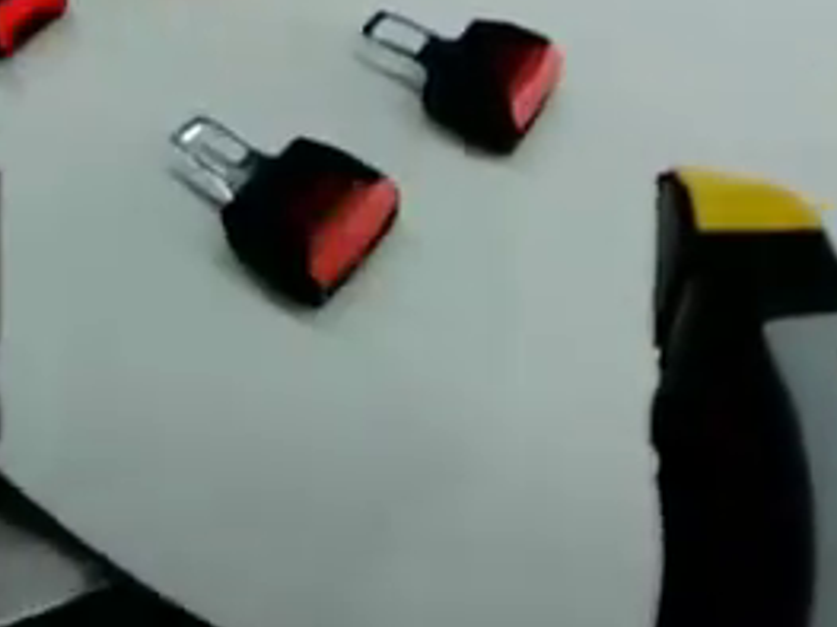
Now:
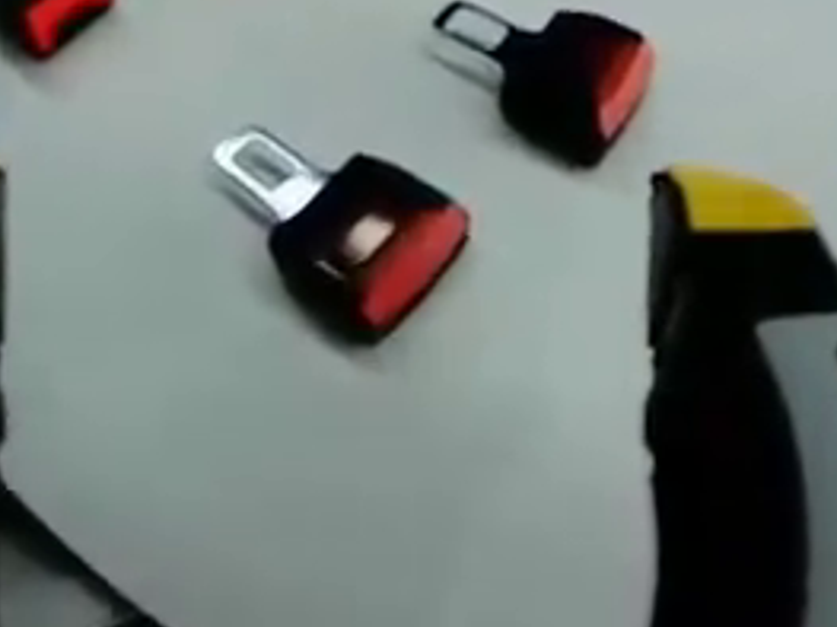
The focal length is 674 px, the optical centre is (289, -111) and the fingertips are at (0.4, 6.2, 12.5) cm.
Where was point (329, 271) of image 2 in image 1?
[276, 242]
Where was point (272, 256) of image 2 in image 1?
[224, 231]
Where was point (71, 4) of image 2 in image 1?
[30, 8]
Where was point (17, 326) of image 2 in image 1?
[8, 322]
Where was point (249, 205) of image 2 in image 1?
[202, 187]
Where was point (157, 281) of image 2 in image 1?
[122, 256]
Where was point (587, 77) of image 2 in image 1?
[499, 78]
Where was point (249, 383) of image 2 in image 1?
[207, 349]
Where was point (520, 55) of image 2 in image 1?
[439, 59]
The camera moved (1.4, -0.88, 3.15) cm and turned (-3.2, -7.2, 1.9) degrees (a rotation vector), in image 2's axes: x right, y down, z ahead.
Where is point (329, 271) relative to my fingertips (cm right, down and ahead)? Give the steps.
In image 1: (276, 242)
Lens distortion: too large to triangulate
Depth ≈ 17.2 cm
Right of the camera ≈ 1.1 cm
Down from the camera ≈ 11.0 cm
From the fingertips = (right, down, depth) - fingertips = (1.1, 11.0, 17.2) - (0.4, 6.2, 12.5) = (0.7, 4.8, 4.7) cm
Between the fingers? no
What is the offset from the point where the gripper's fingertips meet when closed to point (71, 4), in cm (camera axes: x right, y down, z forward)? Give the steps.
In image 1: (30, 8)
Lens distortion: too large to triangulate
Depth ≈ 28.9 cm
Right of the camera ≈ -9.8 cm
Down from the camera ≈ 5.2 cm
From the fingertips = (right, down, depth) - fingertips = (-9.8, 5.2, 28.9) - (0.4, 6.2, 12.5) = (-10.2, -1.0, 16.4) cm
Between the fingers? no
